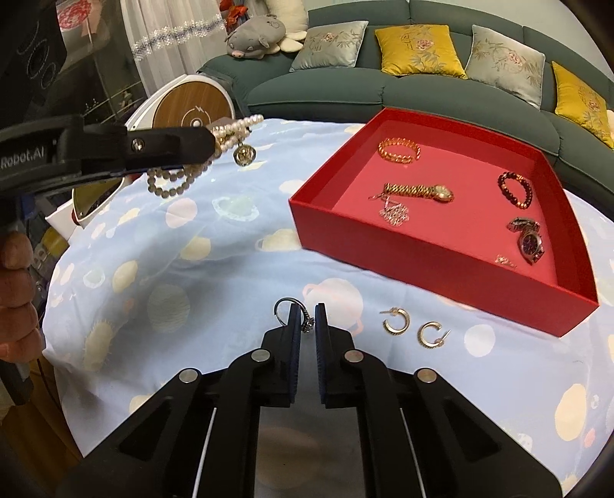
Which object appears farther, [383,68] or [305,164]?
[383,68]

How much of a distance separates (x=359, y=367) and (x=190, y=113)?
1178 mm

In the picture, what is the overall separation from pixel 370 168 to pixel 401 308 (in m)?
0.18

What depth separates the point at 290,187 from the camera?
26.0cm

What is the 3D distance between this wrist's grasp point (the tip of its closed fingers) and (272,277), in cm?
6.0

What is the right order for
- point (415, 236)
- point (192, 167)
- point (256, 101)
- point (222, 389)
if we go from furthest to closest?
point (256, 101), point (415, 236), point (192, 167), point (222, 389)

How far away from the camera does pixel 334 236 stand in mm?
160

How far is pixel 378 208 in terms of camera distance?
0.692 ft

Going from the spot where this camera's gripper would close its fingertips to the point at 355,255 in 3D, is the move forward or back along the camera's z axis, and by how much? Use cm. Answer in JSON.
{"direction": "forward", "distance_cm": 3.3}

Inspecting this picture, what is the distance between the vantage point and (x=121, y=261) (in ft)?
0.75

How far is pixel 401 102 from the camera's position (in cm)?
67.0

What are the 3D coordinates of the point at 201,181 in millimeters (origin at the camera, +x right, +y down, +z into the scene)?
(-155, -99, 313)

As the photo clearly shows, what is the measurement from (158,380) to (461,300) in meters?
0.23

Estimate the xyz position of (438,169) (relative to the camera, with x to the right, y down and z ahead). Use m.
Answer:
(0.159, -0.096, 0.242)

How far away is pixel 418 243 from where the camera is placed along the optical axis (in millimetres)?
121

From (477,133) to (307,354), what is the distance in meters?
0.32

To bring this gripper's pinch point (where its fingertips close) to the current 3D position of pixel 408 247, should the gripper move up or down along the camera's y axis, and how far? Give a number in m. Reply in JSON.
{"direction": "up", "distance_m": 0.037}

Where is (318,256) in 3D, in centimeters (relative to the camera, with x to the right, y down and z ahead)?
(0.9, 0.6, 18.6)

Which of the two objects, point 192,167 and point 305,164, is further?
point 305,164

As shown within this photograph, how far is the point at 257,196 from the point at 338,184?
95 mm

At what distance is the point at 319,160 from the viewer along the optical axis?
291mm

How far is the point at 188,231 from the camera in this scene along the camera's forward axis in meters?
0.24

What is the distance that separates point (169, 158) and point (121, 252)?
0.26 metres

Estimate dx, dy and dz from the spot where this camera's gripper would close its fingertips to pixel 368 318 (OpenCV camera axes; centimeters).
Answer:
(3.9, 0.9, 1.5)

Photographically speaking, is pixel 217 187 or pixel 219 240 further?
pixel 217 187

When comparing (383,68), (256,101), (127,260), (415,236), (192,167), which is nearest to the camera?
(192,167)

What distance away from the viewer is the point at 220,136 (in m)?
0.09
